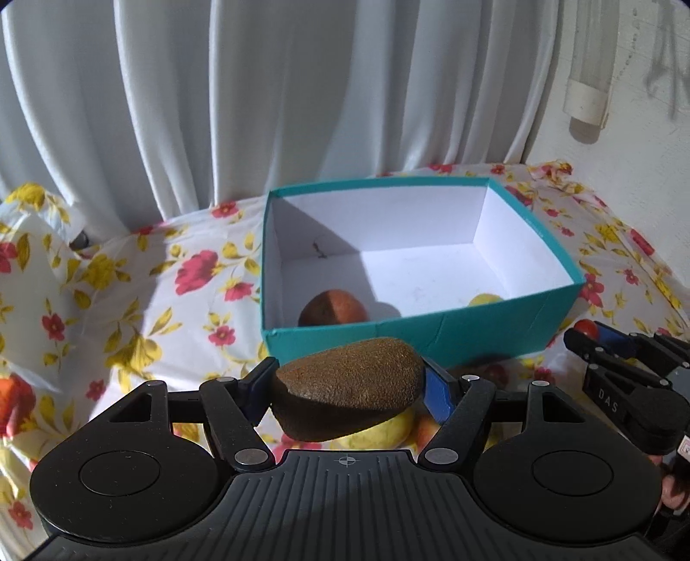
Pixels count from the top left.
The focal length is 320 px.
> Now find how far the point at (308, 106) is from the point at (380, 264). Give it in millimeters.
about 285 mm
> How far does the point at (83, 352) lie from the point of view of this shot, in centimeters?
about 30.9 cm
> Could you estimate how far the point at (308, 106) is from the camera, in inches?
about 18.2 in
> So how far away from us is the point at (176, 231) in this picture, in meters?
about 0.481 m
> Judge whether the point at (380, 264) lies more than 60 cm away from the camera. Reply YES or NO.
NO
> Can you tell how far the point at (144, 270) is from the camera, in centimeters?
about 42.4 cm
